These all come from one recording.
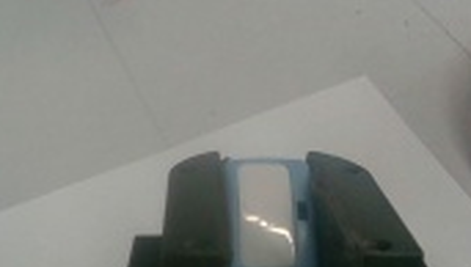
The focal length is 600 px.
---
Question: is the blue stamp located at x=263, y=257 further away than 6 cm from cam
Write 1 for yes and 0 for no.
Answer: 1

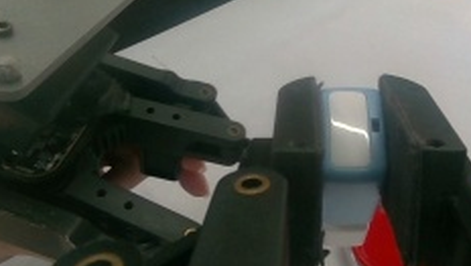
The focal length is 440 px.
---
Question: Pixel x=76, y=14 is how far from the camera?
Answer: 13.0 cm

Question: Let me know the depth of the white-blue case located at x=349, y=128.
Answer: 8.9 cm

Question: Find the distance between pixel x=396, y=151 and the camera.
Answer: 7.9 cm

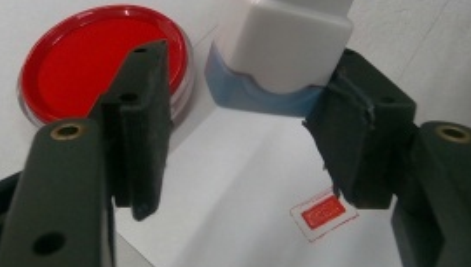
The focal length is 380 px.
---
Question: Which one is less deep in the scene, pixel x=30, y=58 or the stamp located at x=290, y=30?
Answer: the stamp located at x=290, y=30

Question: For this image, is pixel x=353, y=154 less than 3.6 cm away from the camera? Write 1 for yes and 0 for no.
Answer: 0

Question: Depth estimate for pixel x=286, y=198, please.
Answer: 14.7 cm

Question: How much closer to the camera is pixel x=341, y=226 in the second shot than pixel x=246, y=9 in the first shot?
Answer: 8.9 cm

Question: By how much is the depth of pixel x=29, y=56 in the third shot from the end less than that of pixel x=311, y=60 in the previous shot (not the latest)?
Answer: 20.5 cm

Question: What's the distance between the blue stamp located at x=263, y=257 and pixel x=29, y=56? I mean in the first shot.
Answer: 12.9 cm

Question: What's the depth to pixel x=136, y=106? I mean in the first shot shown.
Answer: 17.0 cm

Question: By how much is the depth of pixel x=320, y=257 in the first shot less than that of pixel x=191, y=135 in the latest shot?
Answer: 8.1 cm

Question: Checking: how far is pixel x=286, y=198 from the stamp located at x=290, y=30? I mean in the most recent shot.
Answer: 8.2 cm

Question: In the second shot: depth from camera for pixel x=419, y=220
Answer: 7.3 cm

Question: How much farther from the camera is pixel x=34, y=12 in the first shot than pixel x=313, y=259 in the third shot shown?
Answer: 6.0 cm

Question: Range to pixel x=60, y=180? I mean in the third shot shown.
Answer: 6.2 cm

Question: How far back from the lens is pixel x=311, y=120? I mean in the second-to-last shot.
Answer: 8.2 cm

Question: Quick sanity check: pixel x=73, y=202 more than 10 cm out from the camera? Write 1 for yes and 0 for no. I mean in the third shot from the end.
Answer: 1

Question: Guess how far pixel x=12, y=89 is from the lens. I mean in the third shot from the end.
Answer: 17.5 cm

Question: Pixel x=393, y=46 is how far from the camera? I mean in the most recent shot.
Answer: 18.9 cm

